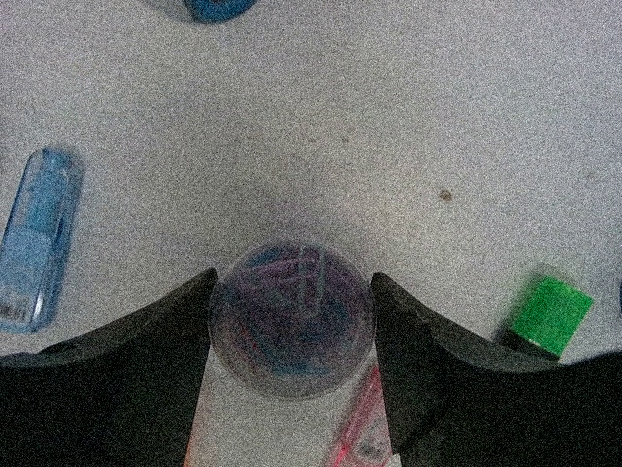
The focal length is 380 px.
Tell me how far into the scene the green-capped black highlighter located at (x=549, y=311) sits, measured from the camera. The camera sees the green-capped black highlighter located at (x=549, y=311) at a depth of 7.1 inches.
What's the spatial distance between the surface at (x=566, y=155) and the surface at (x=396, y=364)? The vector from the surface at (x=566, y=155) to the surface at (x=396, y=364) has a length of 5.8 inches.
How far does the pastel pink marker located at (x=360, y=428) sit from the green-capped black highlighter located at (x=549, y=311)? As the crow flies, the green-capped black highlighter located at (x=549, y=311) to the pastel pink marker located at (x=360, y=428) is 4.2 inches.
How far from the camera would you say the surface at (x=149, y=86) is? Along the camera's viewing axis, the surface at (x=149, y=86) is 6.8 inches out.
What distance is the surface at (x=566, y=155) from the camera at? The surface at (x=566, y=155) lies at roughly 7.3 inches from the camera.
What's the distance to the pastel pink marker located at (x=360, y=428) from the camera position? The distance from the camera to the pastel pink marker located at (x=360, y=428) is 7.3 inches.
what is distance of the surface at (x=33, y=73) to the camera Along the camera's viewing axis, the surface at (x=33, y=73) is 6.7 inches out.
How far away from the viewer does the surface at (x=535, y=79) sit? The range from the camera to the surface at (x=535, y=79) is 7.1 inches.
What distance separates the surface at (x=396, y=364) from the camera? The distance from the camera to the surface at (x=396, y=364) is 4.3 inches.
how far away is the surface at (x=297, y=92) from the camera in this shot The range from the camera to the surface at (x=297, y=92) is 6.9 inches.
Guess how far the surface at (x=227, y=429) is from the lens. From where the picture was taken, the surface at (x=227, y=429) is about 7.6 inches away.
